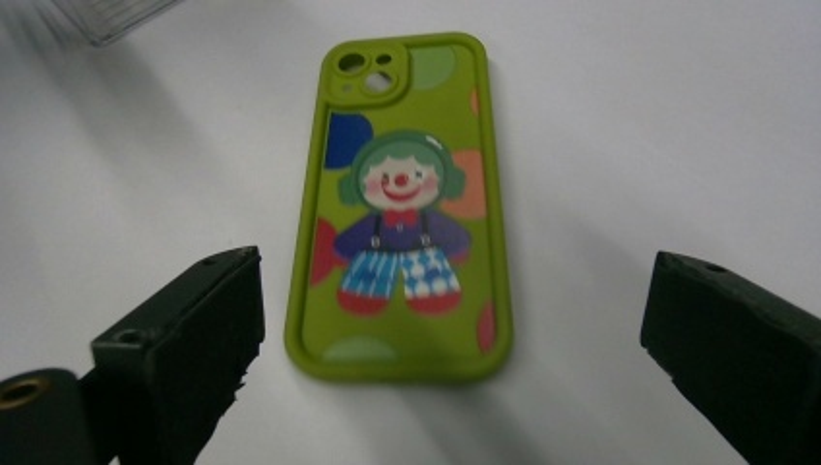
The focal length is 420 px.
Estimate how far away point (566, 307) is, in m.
0.146
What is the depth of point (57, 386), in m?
0.053
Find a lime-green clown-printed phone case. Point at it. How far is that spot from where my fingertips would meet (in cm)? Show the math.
Where the fingertips would meet: at (443, 256), depth ≈ 11.2 cm
Lime-green clown-printed phone case: at (399, 301), depth ≈ 14.2 cm
Ahead = object depth − fingertip depth = 14.2 − 11.2 = 3.0 cm
Right of the fingertips ≈ -1.2 cm
Down from the fingertips ≈ 1.7 cm
Straight-line distance = √(ahead² + right² + down²) = √(3.0² + (-1.2)² + 1.7²) = 3.7 cm
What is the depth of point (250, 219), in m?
0.179
